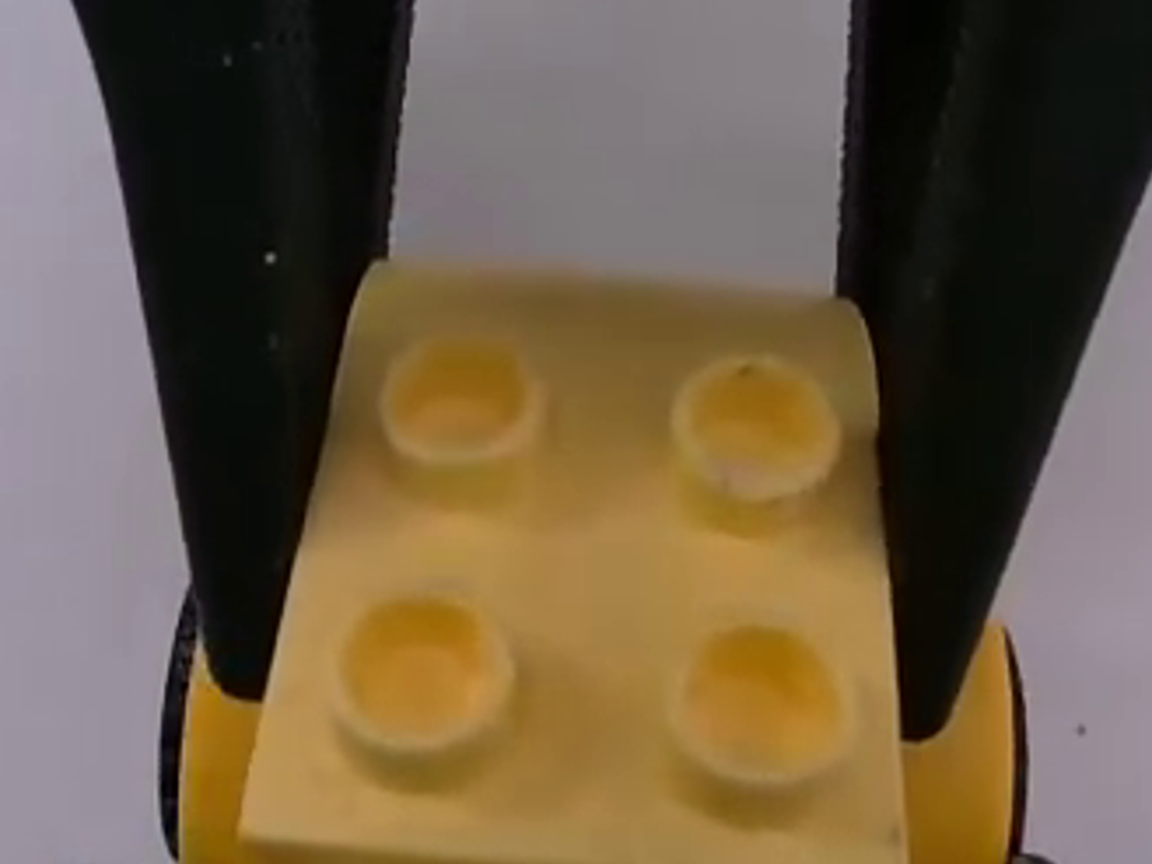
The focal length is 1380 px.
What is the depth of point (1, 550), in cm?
13.1
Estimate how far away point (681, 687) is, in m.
0.069
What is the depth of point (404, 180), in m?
0.161
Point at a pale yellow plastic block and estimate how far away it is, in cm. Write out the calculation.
Location: (579, 701)
Endpoints: (291, 593), (892, 641)
Apparent span = √((892 - 291)² + (641 - 593)²) = 603 px
True span ≈ 3.2 cm
Depth = focal length · true span / apparent span = 1380 · 3.2 / 603 = 7.3 cm
